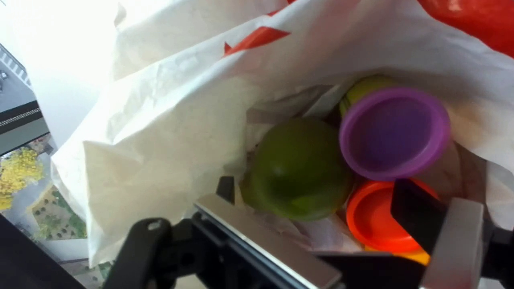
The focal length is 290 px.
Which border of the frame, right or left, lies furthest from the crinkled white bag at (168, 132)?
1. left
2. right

2. right

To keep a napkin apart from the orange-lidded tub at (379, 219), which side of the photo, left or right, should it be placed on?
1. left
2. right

1. left

